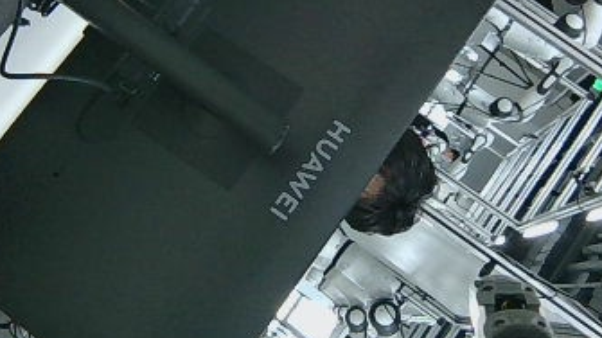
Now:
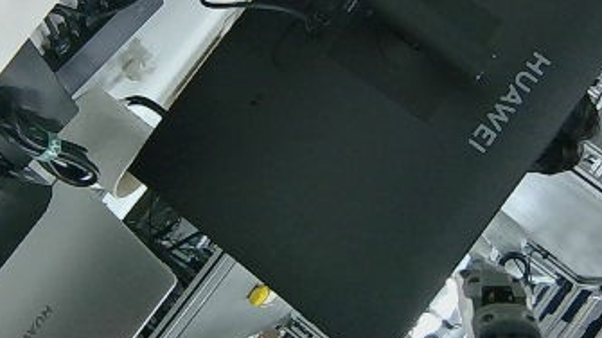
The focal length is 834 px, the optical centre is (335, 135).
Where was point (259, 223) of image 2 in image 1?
[59, 299]
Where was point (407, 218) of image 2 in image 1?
[209, 289]
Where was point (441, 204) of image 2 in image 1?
[243, 273]
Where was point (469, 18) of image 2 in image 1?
[273, 87]
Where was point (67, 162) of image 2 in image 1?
out of view
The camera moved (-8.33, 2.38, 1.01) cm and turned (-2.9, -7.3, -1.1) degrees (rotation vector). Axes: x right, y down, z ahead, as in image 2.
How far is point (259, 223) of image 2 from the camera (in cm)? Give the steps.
Match in image 1: (59, 299)
Lens distortion: small
Corrected for the turn = (59, 299) rotated by (2.9, 7.3, 1.1) degrees = (172, 247)
Disparity in x = 172 - 259 = -87 px
Pixels from centre = 172 - 335 = -163 px
Depth = (focal length * move right - pixels from centre * move ahead) / disparity = (834 * (-8.33) - (-163) * 1.01) / (-87) = (-6947.22 - (-164.63)) / (-87) = -6782.59 / (-87) = 78.0 cm
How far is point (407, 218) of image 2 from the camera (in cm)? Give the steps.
Match in image 1: (209, 289)
Lens distortion: small
Corrected for the turn = (209, 289) rotated by (2.9, 7.3, 1.1) degrees = (314, 243)
Disparity in x = 314 - 407 = -93 px
Pixels from centre = 314 - 335 = -21 px
Depth = (focal length * move right - pixels from centre * move ahead) / disparity = (834 * (-8.33) - (-21) * 1.01) / (-93) = (-6947.22 - (-21.21)) / (-93) = -6926.01 / (-93) = 74.5 cm
